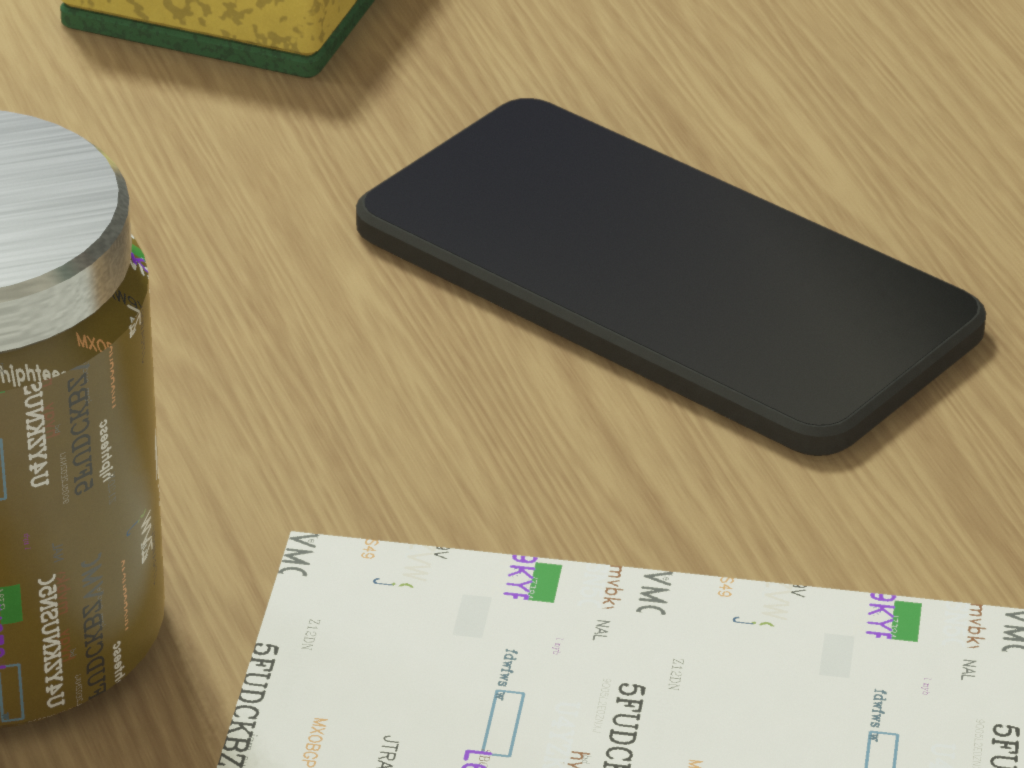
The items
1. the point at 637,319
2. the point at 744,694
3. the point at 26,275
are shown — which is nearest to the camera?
the point at 26,275

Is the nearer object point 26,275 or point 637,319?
point 26,275

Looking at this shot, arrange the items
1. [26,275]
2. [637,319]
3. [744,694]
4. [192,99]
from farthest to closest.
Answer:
[192,99], [637,319], [744,694], [26,275]

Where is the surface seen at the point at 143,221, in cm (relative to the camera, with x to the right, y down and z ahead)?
(-8.7, -3.9, 95.0)

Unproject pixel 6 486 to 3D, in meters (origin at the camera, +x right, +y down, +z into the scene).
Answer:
(-0.096, 0.020, 0.762)

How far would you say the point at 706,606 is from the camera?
83.8 cm

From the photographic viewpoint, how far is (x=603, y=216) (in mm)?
939

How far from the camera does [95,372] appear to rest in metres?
0.760

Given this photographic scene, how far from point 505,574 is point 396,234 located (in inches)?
4.69

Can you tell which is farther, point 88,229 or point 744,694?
point 744,694

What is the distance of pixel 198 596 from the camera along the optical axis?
0.839 metres

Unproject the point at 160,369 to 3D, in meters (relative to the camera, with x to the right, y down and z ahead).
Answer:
(-0.079, -0.003, 0.903)

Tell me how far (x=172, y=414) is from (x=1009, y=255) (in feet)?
0.667

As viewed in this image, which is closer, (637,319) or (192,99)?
(637,319)

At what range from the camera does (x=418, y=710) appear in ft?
2.660

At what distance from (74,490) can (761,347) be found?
0.192m

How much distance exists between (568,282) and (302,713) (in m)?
0.151

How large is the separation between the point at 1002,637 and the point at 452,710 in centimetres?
11.7

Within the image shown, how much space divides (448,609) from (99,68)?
0.749ft

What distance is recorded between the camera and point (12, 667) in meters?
0.789

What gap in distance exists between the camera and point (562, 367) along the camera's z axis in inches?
35.64

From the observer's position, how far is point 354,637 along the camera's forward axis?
82.9 cm

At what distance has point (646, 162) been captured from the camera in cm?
95.8
